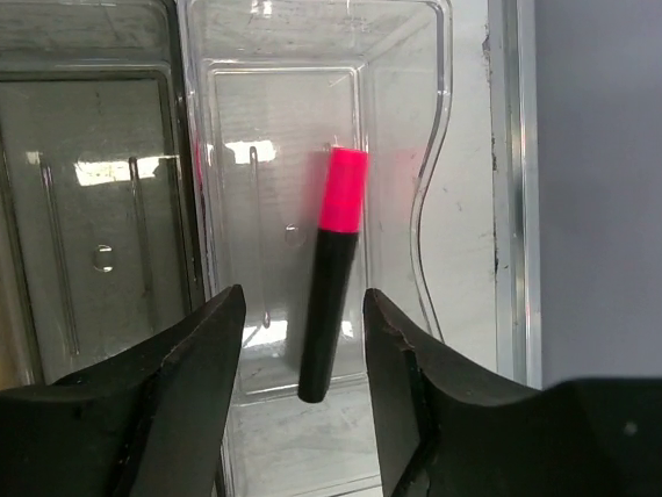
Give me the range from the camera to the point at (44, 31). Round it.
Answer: Approximately 0.12 m.
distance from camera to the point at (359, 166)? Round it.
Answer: Approximately 0.19 m.
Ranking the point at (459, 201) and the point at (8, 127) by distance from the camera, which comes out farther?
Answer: The point at (459, 201).
